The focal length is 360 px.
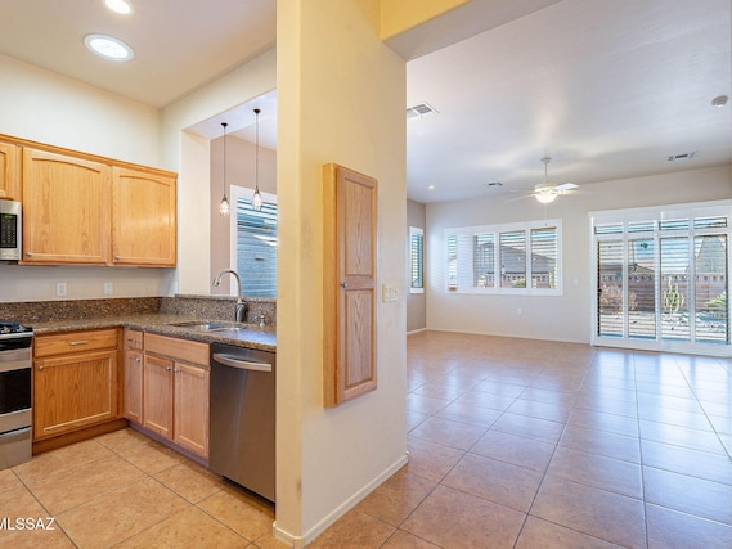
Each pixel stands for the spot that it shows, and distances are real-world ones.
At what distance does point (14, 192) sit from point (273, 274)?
281 cm

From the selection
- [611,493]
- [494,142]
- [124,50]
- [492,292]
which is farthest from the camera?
[492,292]

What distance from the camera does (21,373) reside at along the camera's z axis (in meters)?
2.37

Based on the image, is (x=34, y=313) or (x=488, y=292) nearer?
(x=34, y=313)

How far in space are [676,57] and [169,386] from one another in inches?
184

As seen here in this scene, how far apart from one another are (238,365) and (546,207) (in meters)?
7.08

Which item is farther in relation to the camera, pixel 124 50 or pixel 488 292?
pixel 488 292

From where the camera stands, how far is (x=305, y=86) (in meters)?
1.73

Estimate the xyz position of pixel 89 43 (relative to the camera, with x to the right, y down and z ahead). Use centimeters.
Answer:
(-209, -175, 264)

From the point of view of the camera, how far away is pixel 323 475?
5.94 ft

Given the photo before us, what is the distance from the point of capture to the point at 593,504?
6.83 ft

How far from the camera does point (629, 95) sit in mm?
3572

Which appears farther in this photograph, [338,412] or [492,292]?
[492,292]

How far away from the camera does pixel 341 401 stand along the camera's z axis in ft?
5.96

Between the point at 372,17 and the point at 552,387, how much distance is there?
4.13 meters

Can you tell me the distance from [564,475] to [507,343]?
4.80m

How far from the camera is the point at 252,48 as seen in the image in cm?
277

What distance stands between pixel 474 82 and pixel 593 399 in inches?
135

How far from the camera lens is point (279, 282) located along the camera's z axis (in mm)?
1771

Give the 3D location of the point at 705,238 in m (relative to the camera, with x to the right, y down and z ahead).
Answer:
(5.51, -0.59, 6.05)

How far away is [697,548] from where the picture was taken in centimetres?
176

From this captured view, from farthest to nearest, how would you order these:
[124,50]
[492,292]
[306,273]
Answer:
[492,292] > [124,50] > [306,273]

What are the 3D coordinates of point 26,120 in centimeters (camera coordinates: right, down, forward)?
(-282, -128, 289)
